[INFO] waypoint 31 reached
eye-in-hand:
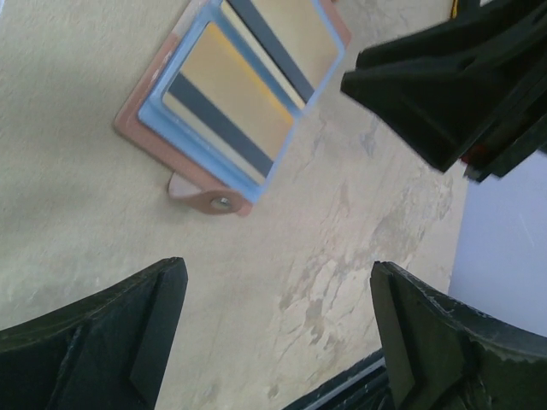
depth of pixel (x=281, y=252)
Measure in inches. I'd estimate 11.4in.
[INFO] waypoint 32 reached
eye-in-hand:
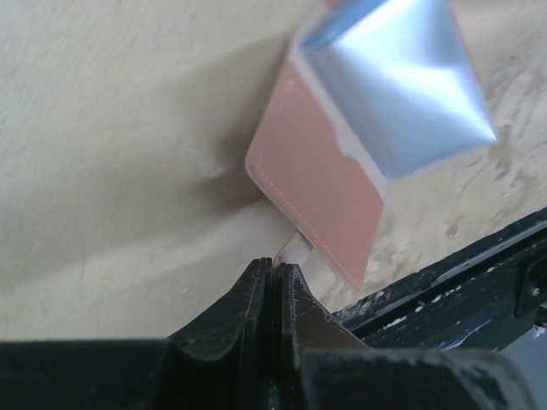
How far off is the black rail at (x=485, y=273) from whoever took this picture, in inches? Looks like 12.7in.
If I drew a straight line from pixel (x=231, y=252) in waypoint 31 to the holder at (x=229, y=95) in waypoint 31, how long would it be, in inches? About 4.0in, straight-line.
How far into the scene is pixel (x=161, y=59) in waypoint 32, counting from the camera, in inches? Its depth is about 5.8in.
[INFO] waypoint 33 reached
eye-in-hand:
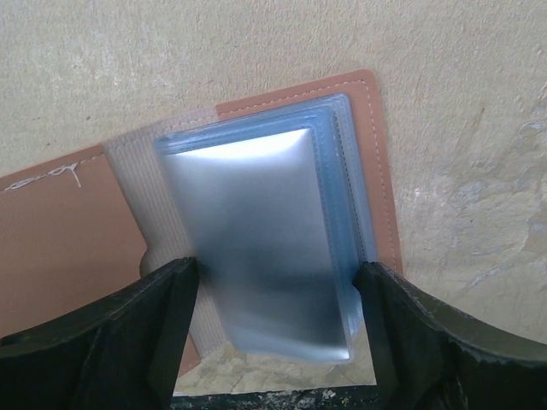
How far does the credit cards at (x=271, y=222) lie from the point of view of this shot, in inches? Roughly 5.3in from the viewpoint.
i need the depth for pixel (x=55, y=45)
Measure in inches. 5.4in.
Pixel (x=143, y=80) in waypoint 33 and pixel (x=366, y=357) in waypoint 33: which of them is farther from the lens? Pixel (x=366, y=357) in waypoint 33, by depth.
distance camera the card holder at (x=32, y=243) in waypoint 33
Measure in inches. I'd estimate 5.9in.
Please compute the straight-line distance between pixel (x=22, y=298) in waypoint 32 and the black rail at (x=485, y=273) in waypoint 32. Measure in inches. Looks like 13.4in.
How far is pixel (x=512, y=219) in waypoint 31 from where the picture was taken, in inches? About 23.8in from the camera.
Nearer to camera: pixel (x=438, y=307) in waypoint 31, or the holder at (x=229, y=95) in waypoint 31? Looks like pixel (x=438, y=307) in waypoint 31.
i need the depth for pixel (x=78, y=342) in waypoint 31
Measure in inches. 3.1in.
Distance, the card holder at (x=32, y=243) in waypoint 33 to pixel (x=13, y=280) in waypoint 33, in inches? I'd say 0.7in.
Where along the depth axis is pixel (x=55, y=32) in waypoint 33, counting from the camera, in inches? About 5.3in from the camera.
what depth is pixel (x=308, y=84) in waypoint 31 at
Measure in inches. It's 10.2in away.
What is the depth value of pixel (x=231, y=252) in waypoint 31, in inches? Close to 9.9in.
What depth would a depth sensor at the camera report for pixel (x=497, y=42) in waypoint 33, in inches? Looks like 5.1in.
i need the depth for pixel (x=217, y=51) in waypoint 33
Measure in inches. I'd say 5.3in.
